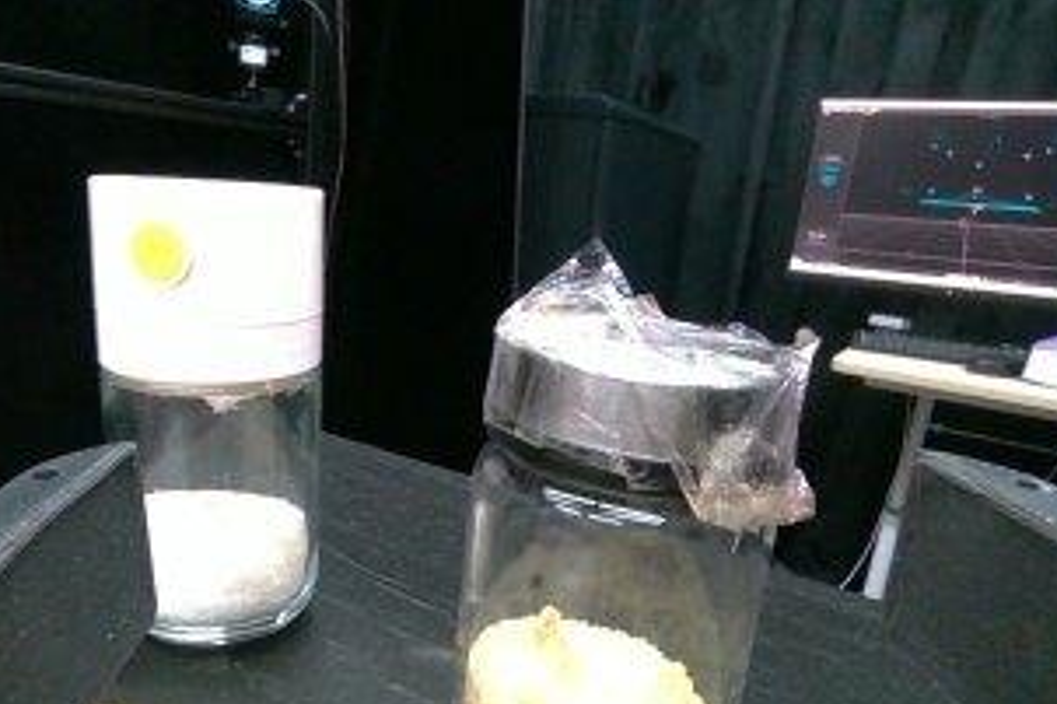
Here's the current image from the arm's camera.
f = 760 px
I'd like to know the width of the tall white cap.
2.2 inches
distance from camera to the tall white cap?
7.0 inches
